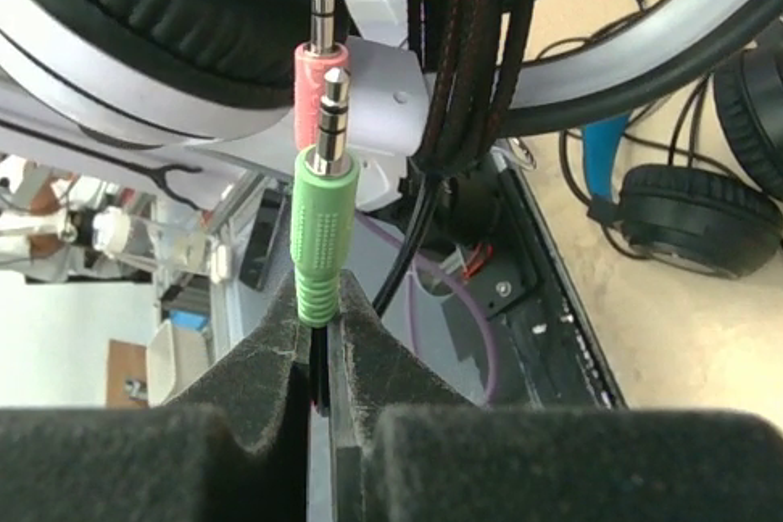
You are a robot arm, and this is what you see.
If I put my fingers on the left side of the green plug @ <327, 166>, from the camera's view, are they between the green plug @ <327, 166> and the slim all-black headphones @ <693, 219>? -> no
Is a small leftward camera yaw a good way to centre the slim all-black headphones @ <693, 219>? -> no
